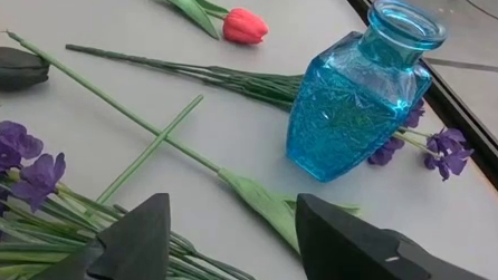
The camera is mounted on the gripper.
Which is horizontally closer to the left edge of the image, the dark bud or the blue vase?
the dark bud
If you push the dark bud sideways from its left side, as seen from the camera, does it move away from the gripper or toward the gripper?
toward the gripper
